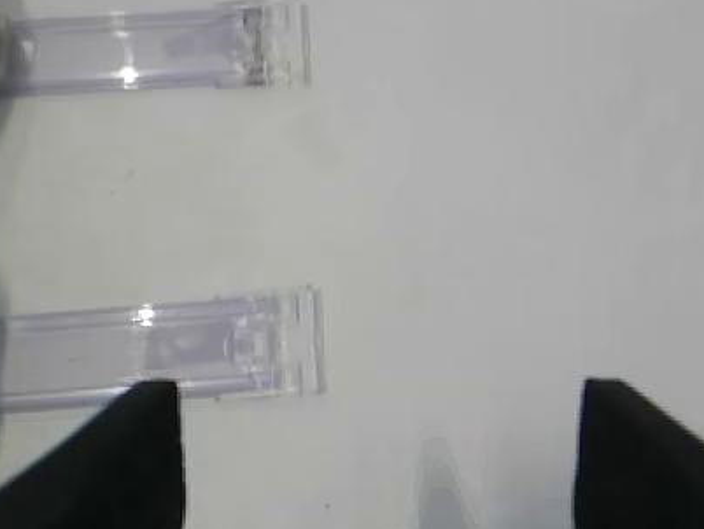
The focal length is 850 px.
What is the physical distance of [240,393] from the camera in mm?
302

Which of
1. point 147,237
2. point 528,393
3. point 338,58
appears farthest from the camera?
point 338,58

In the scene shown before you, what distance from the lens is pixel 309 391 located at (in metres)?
0.302

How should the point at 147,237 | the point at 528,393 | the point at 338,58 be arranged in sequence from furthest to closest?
1. the point at 338,58
2. the point at 147,237
3. the point at 528,393

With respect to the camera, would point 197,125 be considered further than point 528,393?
Yes

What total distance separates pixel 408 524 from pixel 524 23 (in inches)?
8.02

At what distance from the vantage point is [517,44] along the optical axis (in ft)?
1.137

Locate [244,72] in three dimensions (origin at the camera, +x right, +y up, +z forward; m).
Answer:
(-0.043, 0.077, 0.346)

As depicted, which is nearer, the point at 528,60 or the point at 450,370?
the point at 450,370

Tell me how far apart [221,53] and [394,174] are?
3.49 inches

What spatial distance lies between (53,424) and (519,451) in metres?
0.161

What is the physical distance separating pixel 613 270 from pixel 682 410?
0.180ft

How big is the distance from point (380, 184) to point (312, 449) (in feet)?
0.337

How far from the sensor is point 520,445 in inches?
11.52

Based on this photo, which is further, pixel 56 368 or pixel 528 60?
pixel 528 60

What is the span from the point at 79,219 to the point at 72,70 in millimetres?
65

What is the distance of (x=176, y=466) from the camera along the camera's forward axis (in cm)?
11.8

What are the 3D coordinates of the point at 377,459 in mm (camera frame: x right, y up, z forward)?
(9, -67, 293)

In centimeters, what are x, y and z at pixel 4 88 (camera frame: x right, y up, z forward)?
(-13.8, 7.0, 34.7)

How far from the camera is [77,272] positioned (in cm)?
31.9

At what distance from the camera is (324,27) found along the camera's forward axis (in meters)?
0.352

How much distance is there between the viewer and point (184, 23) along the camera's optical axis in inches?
13.98

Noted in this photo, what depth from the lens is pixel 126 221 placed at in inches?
12.84
